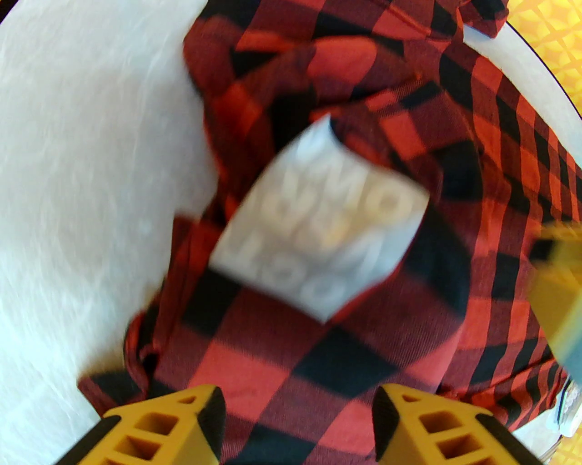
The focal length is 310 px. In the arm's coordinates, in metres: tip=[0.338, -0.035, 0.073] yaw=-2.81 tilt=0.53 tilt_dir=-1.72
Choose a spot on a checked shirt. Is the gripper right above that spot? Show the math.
Checked shirt: at (282, 377)
Going straight down, the gripper lands at: (257, 353)
Error right in the image ≈ 0.011 m
Error up in the image ≈ -0.013 m
Image right, in the arm's axes = (cos(yaw), sin(yaw)) = (cos(-2.81), sin(-2.81)) = (-0.946, -0.326)
Image up, in the arm's axes = (-sin(yaw), cos(yaw)) = (0.326, -0.946)
Move = error right * image right + error up * image up = 0.011 * (-0.946, -0.326) + (-0.013) * (0.326, -0.946) = (-0.015, 0.009) m
Goal = tip + move = (0.338, -0.035) + (-0.015, 0.009) = (0.323, -0.026) m
Distance to move = sqrt((-0.015)^2 + 0.009^2) = 0.017 m
Lined up (within 0.02 m)? 0.017 < 0.02, so yes
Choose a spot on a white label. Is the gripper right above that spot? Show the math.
White label: at (318, 222)
Going straight down, the gripper lands at: (257, 353)
Error right in the image ≈ 0.014 m
Error up in the image ≈ 0.051 m
Image right, in the arm's axes = (cos(yaw), sin(yaw)) = (cos(-2.81), sin(-2.81)) = (-0.946, -0.326)
Image up, in the arm's axes = (-sin(yaw), cos(yaw)) = (0.326, -0.946)
Move = error right * image right + error up * image up = 0.014 * (-0.946, -0.326) + 0.051 * (0.326, -0.946) = (0.003, -0.053) m
Goal = tip + move = (0.338, -0.035) + (0.003, -0.053) = (0.341, -0.088) m
Distance to move = sqrt(0.003^2 + (-0.053)^2) = 0.053 m
Lined up (within 0.02 m)? 0.053 >= 0.02, so no
